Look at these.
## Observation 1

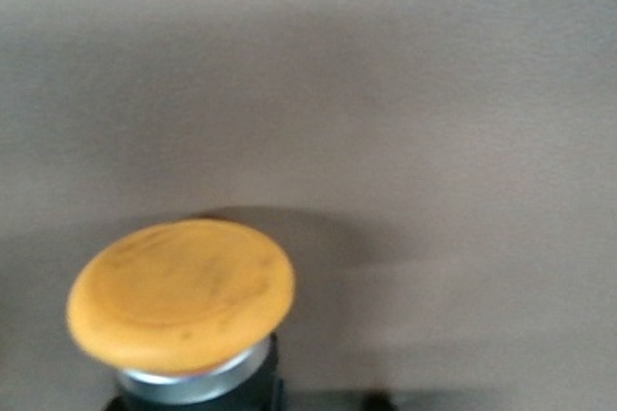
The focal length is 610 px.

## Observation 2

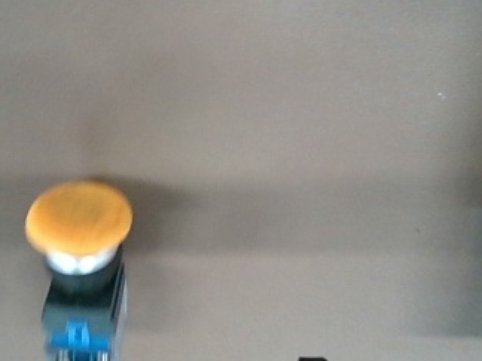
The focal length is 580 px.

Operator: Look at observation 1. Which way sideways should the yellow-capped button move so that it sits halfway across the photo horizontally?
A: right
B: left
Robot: A: right
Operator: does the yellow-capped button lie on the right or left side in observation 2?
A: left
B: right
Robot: A: left
